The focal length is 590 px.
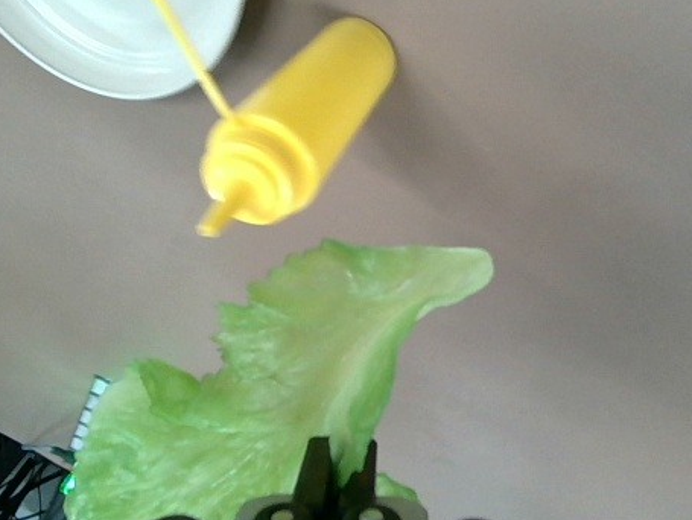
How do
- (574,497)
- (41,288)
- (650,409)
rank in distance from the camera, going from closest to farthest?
(650,409), (574,497), (41,288)

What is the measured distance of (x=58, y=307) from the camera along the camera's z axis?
1.923 ft

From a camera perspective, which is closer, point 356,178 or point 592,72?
point 592,72

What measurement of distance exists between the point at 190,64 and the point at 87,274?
0.885 ft

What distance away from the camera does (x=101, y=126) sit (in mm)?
431

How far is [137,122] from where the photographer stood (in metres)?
0.42

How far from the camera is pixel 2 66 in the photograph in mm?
426

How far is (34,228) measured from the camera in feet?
1.72

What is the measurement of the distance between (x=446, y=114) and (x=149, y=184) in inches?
9.22

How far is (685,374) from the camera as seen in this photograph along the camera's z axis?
394mm

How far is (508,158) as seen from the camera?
342mm

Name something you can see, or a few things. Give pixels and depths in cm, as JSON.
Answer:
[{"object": "leaf", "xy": [292, 367], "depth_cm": 17.2}]

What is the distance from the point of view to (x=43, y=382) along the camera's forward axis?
0.69 metres

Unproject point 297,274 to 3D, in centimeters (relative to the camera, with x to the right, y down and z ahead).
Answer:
(-1.6, 0.5, 19.3)

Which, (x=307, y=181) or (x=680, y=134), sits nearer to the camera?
(x=307, y=181)

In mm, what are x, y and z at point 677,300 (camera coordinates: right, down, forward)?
(212, 26, 361)

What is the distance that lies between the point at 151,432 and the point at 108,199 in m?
0.33

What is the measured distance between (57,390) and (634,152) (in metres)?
0.65
